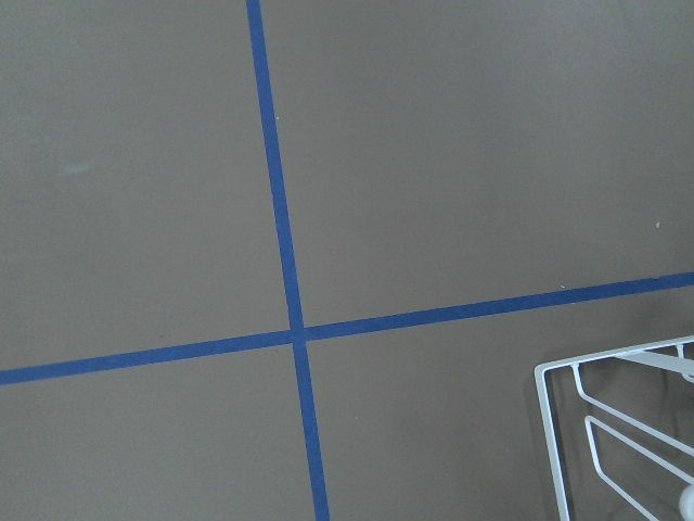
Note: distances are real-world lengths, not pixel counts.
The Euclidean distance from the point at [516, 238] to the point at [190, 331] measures 0.250 metres.
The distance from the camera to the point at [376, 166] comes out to 0.374 metres.
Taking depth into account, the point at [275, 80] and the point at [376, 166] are 0.099 metres apart.
